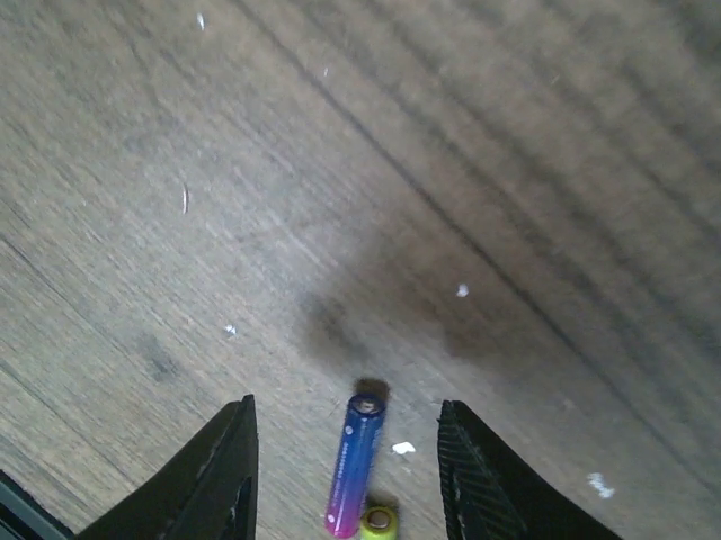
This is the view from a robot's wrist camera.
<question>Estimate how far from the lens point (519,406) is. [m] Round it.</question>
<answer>0.11 m</answer>
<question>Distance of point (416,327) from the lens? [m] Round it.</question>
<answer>0.11 m</answer>
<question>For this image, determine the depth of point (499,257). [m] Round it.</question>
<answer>0.10 m</answer>
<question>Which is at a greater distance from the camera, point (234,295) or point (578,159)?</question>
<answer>point (234,295)</answer>
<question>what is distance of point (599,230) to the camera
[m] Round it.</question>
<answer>0.10 m</answer>
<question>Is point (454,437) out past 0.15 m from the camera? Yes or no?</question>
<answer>no</answer>
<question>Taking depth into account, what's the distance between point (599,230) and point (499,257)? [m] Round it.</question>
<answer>0.02 m</answer>
